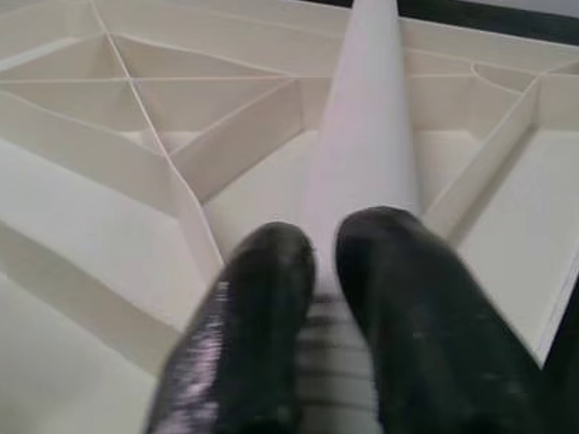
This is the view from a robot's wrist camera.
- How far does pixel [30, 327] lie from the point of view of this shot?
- 5.9 inches
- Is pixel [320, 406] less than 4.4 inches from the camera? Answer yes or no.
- Yes
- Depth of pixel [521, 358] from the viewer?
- 2.6 inches
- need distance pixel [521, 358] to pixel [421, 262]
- 0.7 inches
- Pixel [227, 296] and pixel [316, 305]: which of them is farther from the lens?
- Pixel [316, 305]
